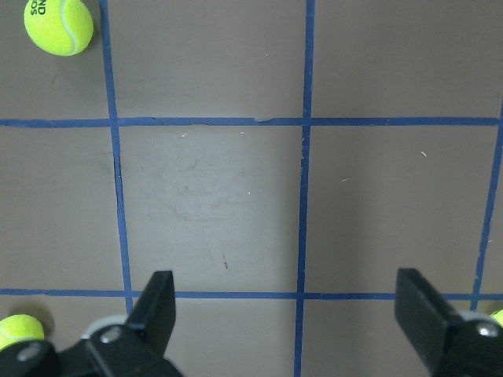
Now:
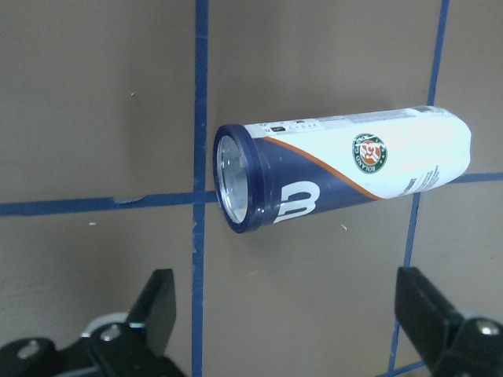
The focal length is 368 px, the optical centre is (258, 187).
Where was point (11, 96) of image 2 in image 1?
[205, 58]
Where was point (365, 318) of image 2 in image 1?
[446, 237]
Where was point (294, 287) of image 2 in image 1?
[378, 196]
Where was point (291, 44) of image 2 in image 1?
[376, 12]
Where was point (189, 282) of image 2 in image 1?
[299, 179]
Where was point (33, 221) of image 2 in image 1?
[212, 128]
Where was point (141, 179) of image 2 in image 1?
[270, 107]
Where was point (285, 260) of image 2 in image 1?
[370, 174]
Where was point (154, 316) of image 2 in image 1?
on the gripper
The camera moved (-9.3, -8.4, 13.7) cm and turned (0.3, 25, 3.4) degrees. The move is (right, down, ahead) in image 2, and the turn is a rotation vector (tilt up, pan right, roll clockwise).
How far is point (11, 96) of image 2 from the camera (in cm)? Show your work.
Match in image 1: (205, 58)
Lens distortion: small
With the camera's turn undone = (205, 58) rotated by (-0.3, -25, -3.4) degrees = (8, 46)
Shift in y = 46 - 96 = -50 px
Pixels from centre = 46 - 187 = -141 px
Depth = (focal length × move down - pixels from centre × move ahead) / shift = (368 × (-8.4) - (-141) × 13.7) / (-50) = (-3091.2 - (-1931.7)) / (-50) = -1159.5 / (-50) = 23.2 cm
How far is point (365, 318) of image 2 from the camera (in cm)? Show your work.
Match in image 1: (446, 237)
Lens distortion: small
With the camera's turn undone = (446, 237) rotated by (-0.3, -25, -3.4) degrees = (274, 228)
Shift in x = 274 - 365 = -91 px
Pixels from centre = 274 - 258 = 16 px
Depth = (focal length × move right - pixels from centre × move ahead) / shift = (368 × (-9.3) - 16 × 13.7) / (-91) = (-3422.4 - 219.2) / (-91) = -3641.6 / (-91) = 40.0 cm
